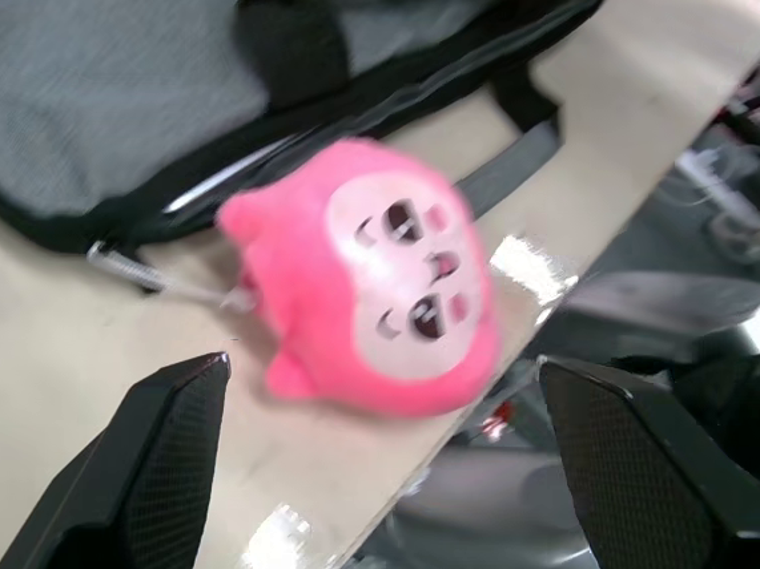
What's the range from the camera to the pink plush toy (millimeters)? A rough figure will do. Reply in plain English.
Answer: I'd estimate 161 millimetres.
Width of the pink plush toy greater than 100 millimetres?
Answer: no
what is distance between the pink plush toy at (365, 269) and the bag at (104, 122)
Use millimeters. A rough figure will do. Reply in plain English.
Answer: I'd say 127 millimetres.
